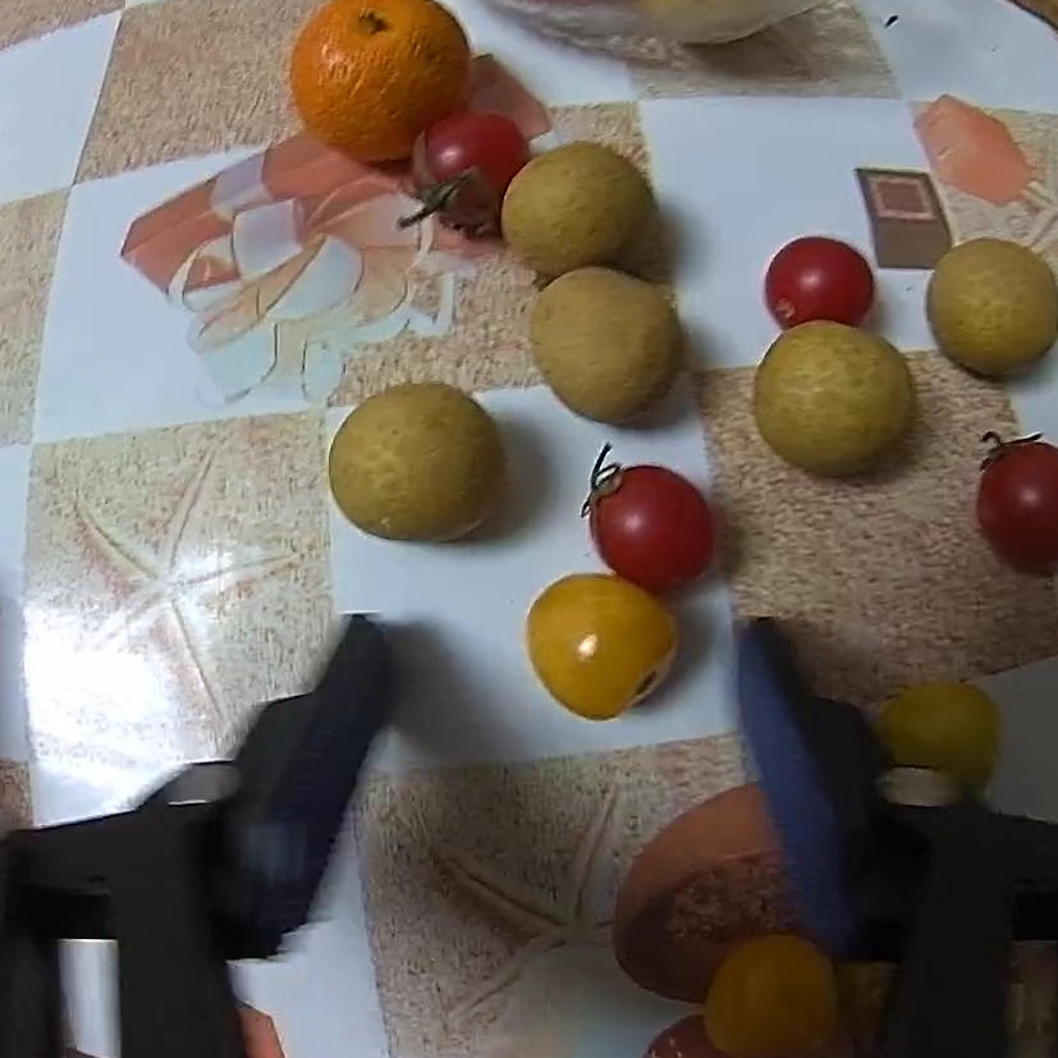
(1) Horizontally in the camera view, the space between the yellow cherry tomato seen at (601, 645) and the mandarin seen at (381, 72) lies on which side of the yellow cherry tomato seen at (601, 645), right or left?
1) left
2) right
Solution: 1
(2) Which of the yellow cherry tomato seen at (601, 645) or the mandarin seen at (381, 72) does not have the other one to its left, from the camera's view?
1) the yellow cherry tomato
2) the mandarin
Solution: 2
